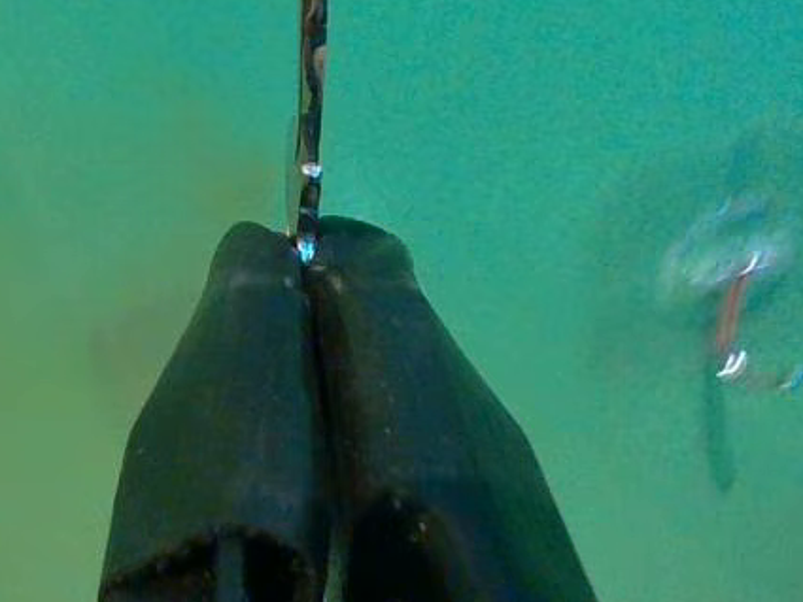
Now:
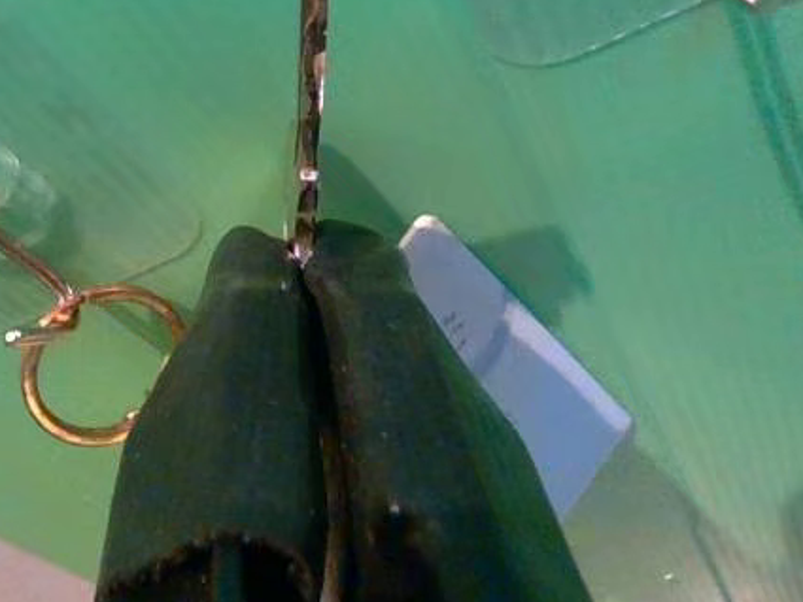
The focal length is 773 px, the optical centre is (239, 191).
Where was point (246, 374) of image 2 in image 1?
on the gripper
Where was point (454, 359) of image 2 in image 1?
on the gripper
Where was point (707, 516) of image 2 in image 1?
out of view
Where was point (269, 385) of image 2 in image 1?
on the gripper
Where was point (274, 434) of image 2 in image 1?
on the gripper
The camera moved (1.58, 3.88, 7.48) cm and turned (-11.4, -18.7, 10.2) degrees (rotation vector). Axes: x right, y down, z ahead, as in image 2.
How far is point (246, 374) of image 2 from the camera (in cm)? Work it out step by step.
Same point in image 1: it moves with the camera, so can't triangulate
Depth ≈ 6.6 cm
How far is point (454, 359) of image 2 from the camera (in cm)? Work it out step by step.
Same point in image 1: it moves with the camera, so can't triangulate
Depth ≈ 6.9 cm
